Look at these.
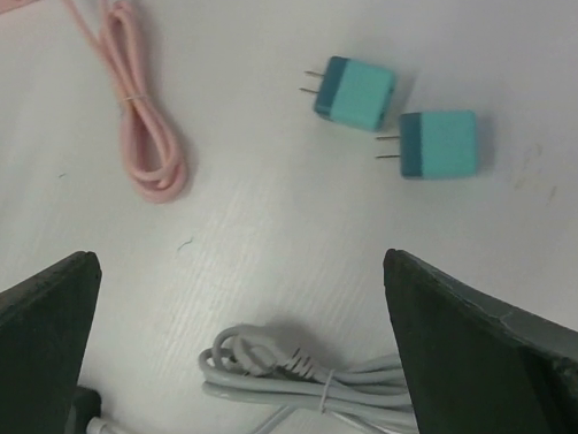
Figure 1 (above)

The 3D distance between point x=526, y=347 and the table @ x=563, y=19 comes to 318 millimeters.
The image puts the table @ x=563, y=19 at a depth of 328 millimeters.
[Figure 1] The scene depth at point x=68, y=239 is 417 millimeters.
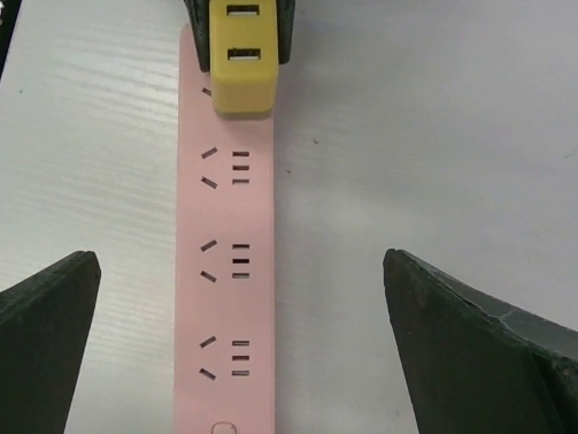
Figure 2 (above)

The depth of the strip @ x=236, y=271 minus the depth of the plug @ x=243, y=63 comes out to 37 millimeters.
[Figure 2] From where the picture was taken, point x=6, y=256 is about 243 millimeters away.
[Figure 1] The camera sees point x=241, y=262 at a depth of 375 millimeters.
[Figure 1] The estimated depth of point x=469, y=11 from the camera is 342 millimeters.
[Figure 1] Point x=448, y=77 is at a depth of 343 millimeters.
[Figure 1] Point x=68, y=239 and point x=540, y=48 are 385 millimeters apart.
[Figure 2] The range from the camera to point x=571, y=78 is 266 millimeters.
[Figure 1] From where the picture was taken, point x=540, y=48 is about 330 millimeters away.
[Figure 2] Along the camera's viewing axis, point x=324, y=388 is 246 millimeters out.
